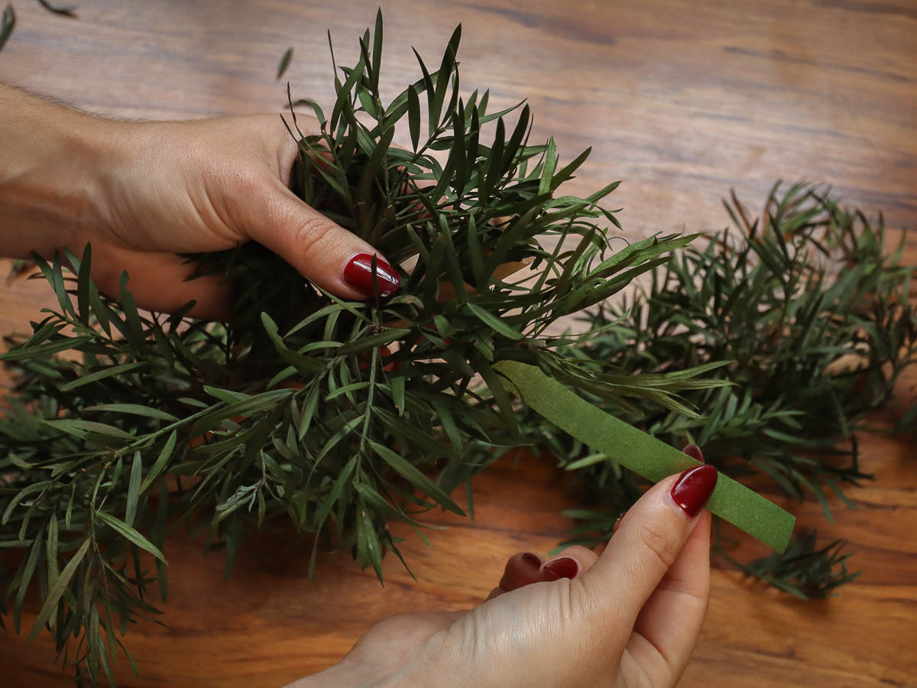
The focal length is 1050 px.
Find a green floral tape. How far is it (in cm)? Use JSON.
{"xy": [643, 451], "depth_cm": 35.4}
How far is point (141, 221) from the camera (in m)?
0.422
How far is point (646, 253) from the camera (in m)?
0.332
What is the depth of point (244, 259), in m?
0.404
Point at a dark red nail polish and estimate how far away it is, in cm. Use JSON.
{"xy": [365, 275], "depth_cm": 36.0}
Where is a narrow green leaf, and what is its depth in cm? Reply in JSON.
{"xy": [58, 591], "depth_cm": 34.4}
